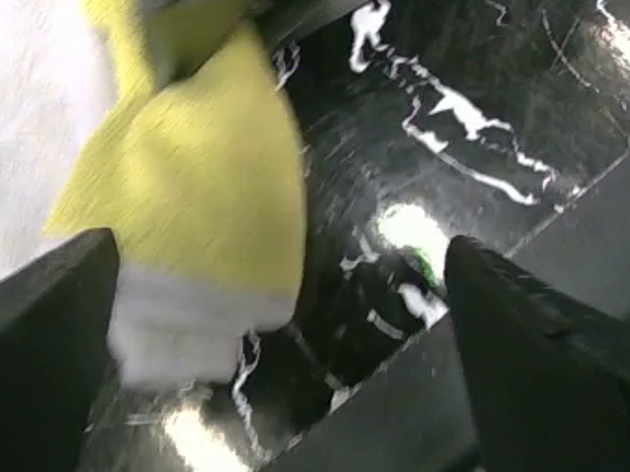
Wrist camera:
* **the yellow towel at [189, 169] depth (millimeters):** 164
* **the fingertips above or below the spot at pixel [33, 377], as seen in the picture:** above
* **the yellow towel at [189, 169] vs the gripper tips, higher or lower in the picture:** higher
